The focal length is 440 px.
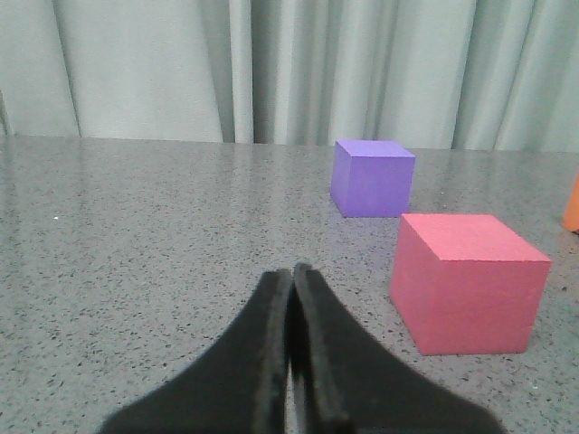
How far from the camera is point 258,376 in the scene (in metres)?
0.07

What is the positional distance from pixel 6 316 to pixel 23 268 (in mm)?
57

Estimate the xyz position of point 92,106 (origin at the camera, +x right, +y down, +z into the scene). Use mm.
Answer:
(-275, -126, 623)

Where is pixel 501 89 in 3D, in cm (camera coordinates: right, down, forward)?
(31.5, -15.9, 66.6)

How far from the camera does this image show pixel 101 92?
61.7 cm

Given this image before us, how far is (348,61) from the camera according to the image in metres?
0.64

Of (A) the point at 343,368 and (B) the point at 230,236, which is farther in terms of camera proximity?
(B) the point at 230,236

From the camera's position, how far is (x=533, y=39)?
641mm

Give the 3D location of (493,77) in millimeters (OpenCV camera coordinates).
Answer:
(298, -175, 656)

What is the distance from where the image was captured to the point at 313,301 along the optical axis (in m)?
0.10

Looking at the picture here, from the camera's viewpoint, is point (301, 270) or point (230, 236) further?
point (230, 236)

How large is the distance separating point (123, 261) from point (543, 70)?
65.3 cm

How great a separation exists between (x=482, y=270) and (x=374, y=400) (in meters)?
0.18

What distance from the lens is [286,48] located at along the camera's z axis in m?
0.62

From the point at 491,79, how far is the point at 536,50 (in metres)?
0.07

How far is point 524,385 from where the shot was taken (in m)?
0.23

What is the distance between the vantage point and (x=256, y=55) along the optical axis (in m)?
0.64

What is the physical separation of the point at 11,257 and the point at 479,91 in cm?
63.3

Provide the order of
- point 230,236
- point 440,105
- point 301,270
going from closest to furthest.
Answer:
point 301,270, point 230,236, point 440,105

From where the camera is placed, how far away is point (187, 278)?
301mm

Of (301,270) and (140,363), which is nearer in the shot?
(301,270)

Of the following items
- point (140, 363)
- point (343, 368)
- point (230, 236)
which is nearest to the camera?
point (343, 368)

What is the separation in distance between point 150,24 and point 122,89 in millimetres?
96
